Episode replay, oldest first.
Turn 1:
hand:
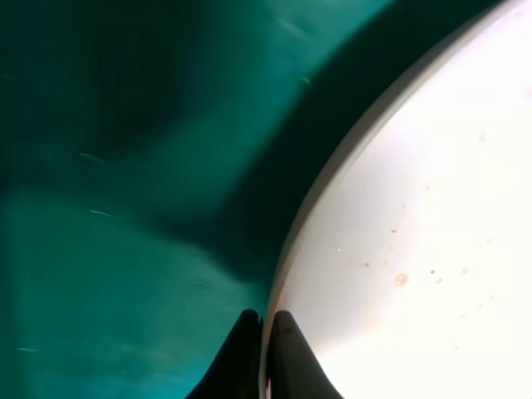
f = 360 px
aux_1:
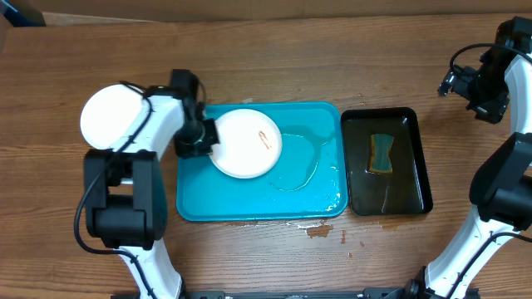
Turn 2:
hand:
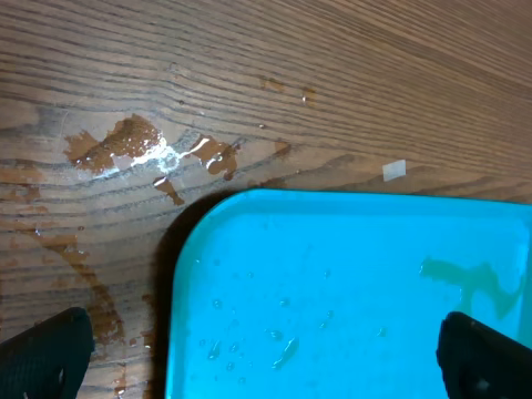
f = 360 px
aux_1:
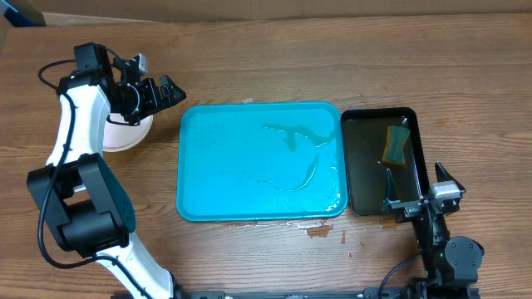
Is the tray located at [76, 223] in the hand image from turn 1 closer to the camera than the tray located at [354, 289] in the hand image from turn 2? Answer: yes
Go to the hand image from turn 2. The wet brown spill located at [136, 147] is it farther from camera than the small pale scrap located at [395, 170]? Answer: no
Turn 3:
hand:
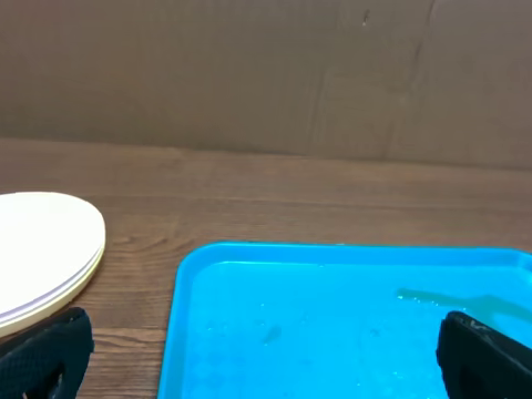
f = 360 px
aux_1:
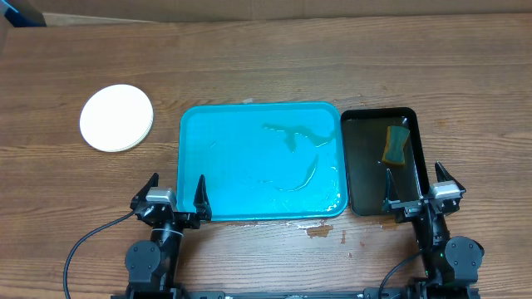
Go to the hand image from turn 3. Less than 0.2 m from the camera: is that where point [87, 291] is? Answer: no
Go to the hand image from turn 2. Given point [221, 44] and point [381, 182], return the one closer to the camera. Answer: point [221, 44]
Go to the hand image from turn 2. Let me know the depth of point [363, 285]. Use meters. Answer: 0.264
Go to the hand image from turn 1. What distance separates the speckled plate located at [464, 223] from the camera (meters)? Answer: 0.093
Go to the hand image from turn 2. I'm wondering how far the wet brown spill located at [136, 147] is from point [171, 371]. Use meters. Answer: 0.116
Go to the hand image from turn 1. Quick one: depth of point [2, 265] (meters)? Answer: 0.091
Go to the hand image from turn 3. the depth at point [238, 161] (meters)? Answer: 0.584
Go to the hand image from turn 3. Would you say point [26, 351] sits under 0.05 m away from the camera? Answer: no
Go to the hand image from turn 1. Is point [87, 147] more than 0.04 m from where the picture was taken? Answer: yes
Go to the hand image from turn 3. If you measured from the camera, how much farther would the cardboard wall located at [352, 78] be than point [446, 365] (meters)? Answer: 0.476
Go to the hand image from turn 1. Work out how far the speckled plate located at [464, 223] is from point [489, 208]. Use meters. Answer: 0.008
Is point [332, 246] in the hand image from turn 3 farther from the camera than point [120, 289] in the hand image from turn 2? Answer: yes
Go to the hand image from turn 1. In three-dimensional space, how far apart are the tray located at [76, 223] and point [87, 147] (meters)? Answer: 0.020
